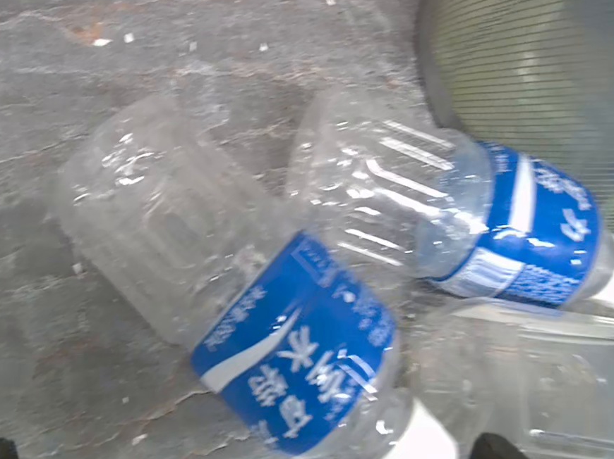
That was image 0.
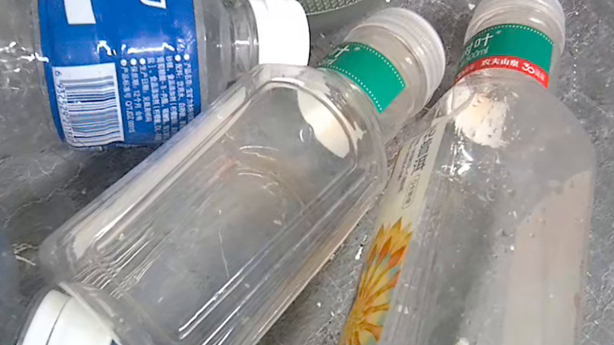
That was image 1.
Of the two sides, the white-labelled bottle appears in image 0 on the right.
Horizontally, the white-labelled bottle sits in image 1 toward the left.
